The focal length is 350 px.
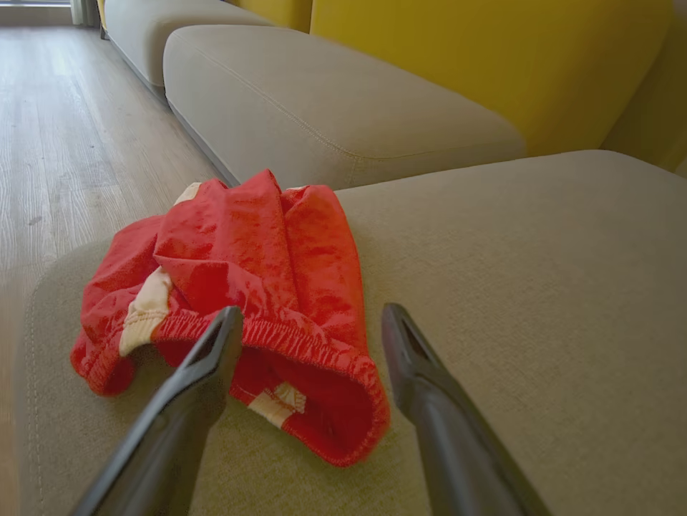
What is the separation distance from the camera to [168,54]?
3.686 ft

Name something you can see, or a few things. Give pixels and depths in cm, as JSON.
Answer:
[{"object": "yellow backrest", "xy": [481, 64], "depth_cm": 91.5}]

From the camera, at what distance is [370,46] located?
3.755ft

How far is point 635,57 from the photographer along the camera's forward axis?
0.810 meters

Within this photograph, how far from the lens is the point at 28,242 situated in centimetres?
72.8

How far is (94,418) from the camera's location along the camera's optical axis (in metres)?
0.179

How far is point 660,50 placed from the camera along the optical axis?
0.862m

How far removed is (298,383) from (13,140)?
4.773 feet

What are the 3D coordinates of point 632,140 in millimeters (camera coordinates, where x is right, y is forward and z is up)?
(743, 962, 304)

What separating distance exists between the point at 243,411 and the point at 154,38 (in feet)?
4.991

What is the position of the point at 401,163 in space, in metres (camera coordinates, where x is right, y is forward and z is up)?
(0.097, 0.609, 0.159)

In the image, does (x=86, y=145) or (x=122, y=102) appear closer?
(x=86, y=145)

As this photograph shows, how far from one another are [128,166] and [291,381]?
1.131 m

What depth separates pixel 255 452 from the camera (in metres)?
0.176

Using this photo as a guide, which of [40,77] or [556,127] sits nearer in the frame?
[556,127]

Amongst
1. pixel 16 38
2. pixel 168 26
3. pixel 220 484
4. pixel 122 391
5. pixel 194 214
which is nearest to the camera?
pixel 220 484

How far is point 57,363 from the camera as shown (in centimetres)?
20.6
